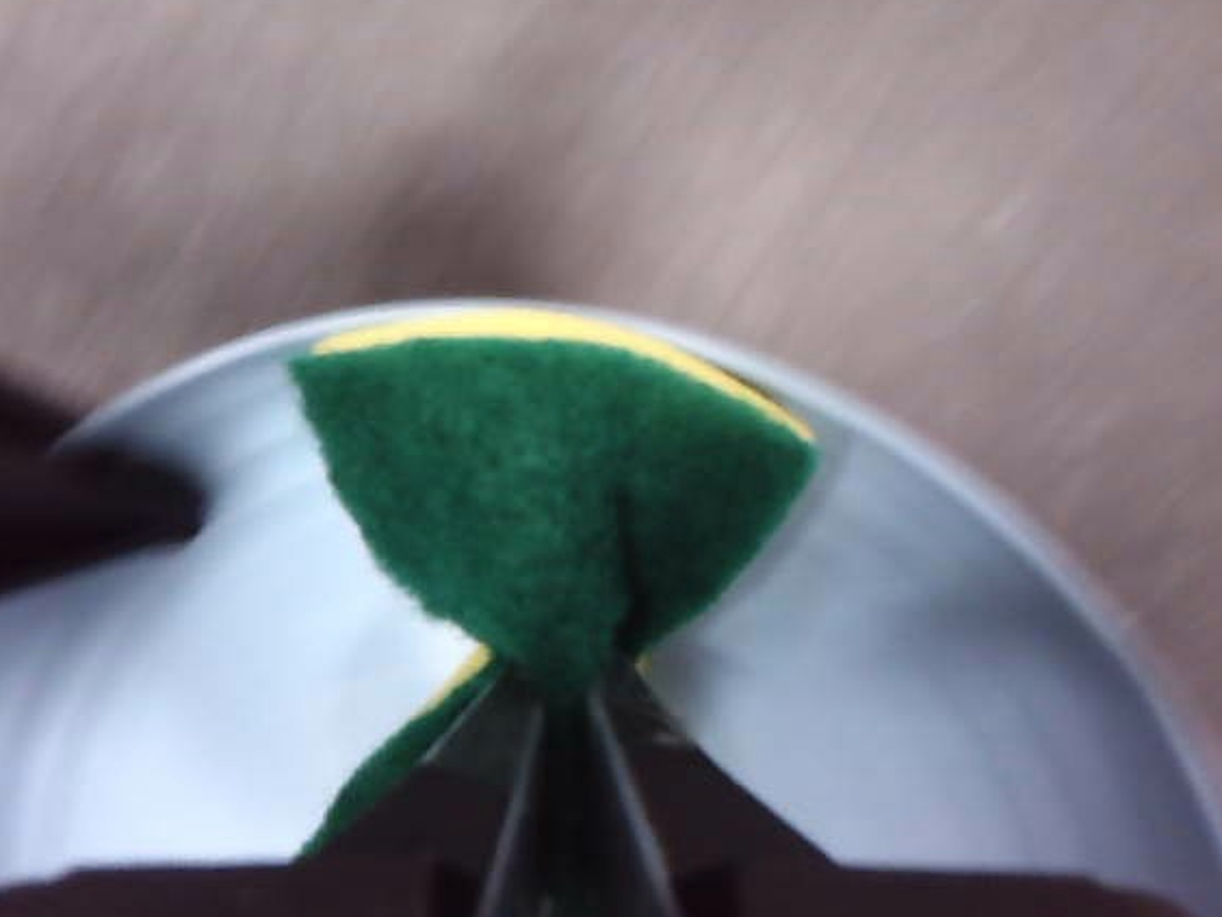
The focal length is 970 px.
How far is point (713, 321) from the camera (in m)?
0.291
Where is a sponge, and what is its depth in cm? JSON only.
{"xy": [564, 480], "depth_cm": 12.3}
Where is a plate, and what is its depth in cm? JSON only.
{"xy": [98, 759], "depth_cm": 20.6}
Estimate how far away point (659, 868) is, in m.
0.078
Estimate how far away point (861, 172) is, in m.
0.305
